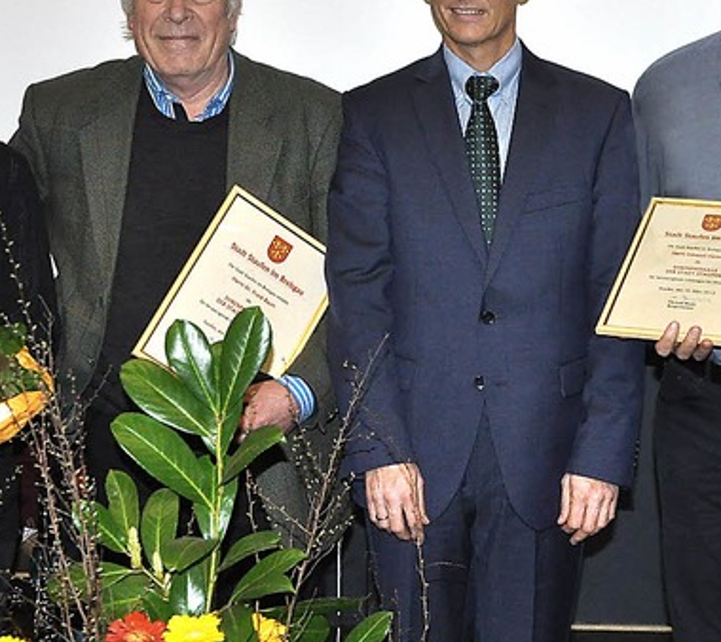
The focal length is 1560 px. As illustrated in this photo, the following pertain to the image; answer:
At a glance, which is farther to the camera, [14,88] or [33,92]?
[14,88]

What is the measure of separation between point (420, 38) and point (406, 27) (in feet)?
0.18

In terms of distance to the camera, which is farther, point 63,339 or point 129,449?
point 63,339

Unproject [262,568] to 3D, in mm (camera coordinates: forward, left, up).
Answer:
(1501, 94, -239)

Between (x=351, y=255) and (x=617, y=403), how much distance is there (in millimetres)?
612

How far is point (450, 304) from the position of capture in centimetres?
312

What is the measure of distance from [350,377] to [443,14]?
2.44 ft

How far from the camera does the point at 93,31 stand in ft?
15.8

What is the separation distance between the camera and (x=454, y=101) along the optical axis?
3.20 metres

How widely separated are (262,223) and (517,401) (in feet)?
2.06

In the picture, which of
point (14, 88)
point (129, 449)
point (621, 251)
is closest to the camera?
point (129, 449)

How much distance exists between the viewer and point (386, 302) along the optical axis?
3.14 metres

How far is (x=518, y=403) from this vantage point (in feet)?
10.2

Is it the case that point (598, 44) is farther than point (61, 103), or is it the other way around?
point (598, 44)

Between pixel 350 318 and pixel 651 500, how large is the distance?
239 cm

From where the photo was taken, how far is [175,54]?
3.26 metres

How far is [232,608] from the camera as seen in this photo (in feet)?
4.73

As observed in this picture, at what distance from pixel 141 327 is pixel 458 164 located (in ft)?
2.45

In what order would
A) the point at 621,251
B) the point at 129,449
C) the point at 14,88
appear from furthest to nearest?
the point at 14,88 > the point at 621,251 > the point at 129,449

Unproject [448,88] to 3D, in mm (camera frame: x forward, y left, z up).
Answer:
(3199, -181, 475)

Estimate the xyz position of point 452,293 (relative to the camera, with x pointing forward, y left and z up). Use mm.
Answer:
(3120, -184, 55)

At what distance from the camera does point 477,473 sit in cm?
315

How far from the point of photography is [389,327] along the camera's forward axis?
314 centimetres
